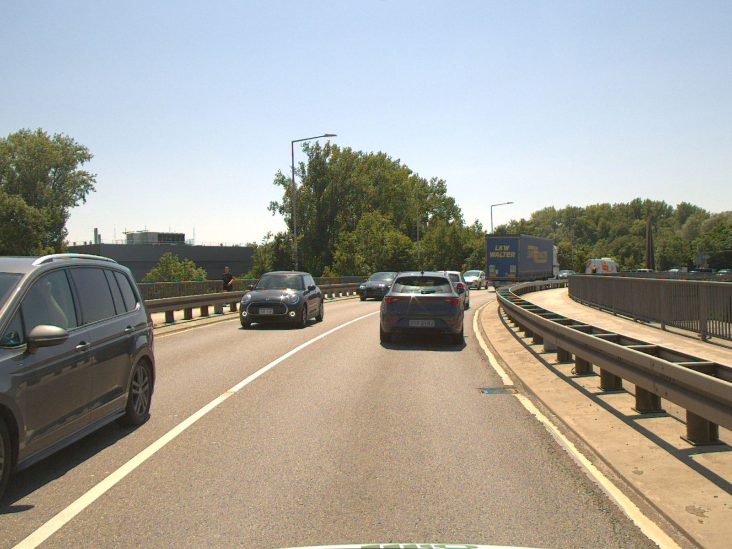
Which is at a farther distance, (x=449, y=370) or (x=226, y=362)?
(x=226, y=362)

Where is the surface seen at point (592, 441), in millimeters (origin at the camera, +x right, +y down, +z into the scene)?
(1944, 1369, 6327)

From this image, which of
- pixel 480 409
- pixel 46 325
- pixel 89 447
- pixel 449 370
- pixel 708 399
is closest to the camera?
pixel 708 399

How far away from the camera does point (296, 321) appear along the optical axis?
64.5 ft

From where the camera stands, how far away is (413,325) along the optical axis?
1410cm

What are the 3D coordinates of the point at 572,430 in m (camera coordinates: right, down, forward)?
(1.93, 1.39, 6.88)

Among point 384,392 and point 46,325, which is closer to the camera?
point 46,325

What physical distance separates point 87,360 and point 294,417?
2.48 m

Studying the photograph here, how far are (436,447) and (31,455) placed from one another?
3.21 meters

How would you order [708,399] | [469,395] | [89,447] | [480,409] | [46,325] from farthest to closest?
[469,395] > [480,409] > [89,447] > [46,325] > [708,399]

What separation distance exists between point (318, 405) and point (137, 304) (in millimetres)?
2309

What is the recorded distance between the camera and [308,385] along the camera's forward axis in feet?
32.3

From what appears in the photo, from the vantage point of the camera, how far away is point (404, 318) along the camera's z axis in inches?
559

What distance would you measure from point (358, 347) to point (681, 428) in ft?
28.1

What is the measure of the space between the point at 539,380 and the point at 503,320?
994 centimetres

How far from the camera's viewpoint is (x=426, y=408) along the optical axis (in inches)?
325

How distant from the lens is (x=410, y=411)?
802 cm

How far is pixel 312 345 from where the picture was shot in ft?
48.1

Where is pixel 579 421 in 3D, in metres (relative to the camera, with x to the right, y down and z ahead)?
(2.05, 1.34, 7.05)

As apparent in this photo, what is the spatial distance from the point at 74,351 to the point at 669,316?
12344mm

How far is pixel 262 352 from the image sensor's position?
1376 cm

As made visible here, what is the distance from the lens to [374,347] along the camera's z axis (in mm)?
14308

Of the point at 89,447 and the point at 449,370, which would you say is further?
the point at 449,370
